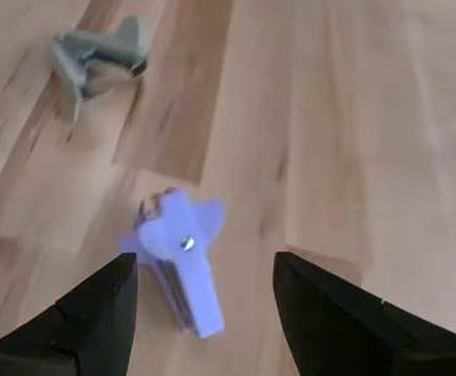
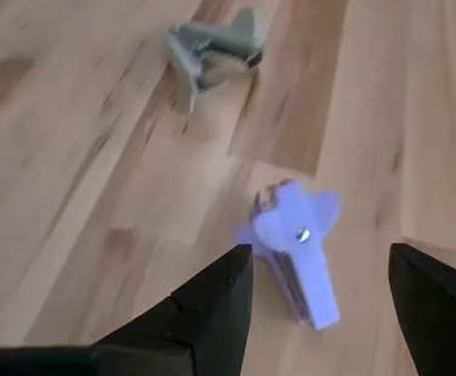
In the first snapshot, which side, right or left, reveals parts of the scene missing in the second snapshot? right
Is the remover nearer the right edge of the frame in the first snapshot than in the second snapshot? no
